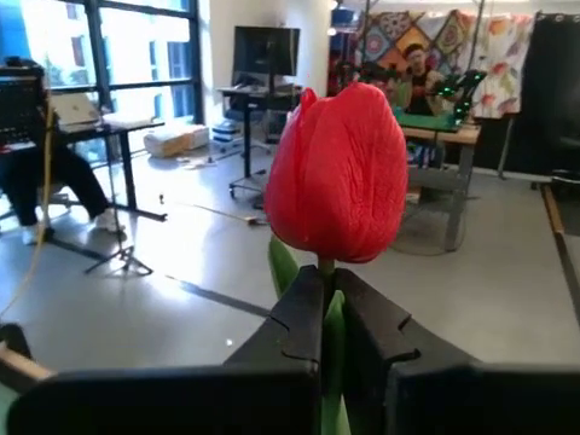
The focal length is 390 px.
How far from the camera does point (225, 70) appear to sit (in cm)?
520.3

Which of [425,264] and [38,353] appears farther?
[425,264]

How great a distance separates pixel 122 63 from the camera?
4733 millimetres

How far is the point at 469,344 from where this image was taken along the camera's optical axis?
6.556 feet

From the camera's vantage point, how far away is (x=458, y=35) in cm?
409.0

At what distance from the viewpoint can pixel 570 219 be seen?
362.8 centimetres

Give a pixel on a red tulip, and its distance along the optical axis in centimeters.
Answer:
[335,169], 9.6 centimeters

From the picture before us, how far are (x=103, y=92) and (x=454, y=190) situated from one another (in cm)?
389.1

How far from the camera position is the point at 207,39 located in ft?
17.66

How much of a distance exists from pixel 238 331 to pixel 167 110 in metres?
4.33

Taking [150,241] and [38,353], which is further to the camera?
[150,241]

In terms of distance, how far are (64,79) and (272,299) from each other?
3422mm

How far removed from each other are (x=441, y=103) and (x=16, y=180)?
3078 mm

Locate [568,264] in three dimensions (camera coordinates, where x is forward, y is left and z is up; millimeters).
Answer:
(2833, -2056, -343)

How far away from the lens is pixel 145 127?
3011mm

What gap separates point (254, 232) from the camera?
125.66 inches

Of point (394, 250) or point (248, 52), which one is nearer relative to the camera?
point (394, 250)

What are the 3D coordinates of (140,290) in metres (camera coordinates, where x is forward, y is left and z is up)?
(2.378, 0.897, -0.440)
